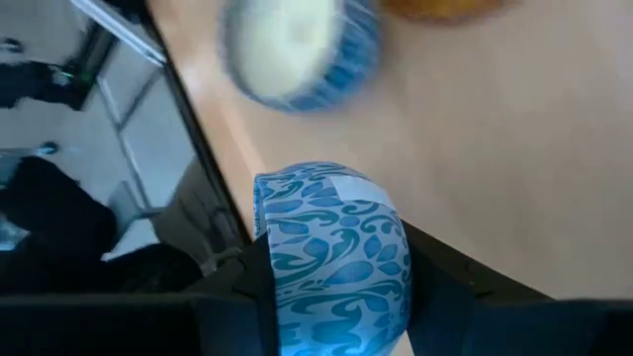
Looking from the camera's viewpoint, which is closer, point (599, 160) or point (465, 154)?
point (599, 160)

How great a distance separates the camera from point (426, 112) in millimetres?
120

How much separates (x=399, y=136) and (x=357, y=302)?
0.239 feet

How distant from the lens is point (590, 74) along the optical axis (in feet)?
0.30

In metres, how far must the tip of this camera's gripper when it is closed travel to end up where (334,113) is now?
0.06

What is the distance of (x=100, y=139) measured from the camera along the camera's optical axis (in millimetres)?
2128

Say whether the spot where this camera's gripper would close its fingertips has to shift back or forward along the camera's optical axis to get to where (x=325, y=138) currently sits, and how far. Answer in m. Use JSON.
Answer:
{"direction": "forward", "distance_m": 0.037}

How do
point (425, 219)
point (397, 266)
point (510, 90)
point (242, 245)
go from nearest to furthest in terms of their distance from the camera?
point (397, 266) < point (510, 90) < point (425, 219) < point (242, 245)

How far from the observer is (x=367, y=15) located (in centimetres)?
11.0

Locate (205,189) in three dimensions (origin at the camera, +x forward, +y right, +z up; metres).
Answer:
(0.425, -0.145, -0.017)

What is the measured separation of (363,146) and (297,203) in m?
0.06

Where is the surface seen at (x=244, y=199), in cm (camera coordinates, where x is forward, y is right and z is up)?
(39.0, -8.5, -2.8)

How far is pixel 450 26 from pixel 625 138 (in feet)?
0.20

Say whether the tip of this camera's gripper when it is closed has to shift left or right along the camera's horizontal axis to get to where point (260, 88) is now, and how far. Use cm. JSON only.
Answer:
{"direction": "left", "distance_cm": 3.1}

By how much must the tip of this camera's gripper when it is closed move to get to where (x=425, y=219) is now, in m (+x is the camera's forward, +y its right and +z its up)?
(0.016, 0.033, 0.002)

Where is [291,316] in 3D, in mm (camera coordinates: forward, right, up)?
(72, -5, -32)

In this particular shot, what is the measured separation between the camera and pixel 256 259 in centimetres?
7.3

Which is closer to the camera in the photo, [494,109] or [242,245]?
[494,109]

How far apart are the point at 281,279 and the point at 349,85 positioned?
0.08 metres

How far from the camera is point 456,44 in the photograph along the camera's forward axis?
11.1cm

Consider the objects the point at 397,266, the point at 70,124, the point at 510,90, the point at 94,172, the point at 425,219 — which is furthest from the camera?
the point at 70,124

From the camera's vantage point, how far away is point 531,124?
10.2 cm

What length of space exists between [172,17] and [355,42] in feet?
1.36

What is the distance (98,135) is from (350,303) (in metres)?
2.54

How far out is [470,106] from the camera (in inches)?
4.38

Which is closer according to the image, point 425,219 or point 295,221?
point 295,221

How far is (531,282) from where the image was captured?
0.11m
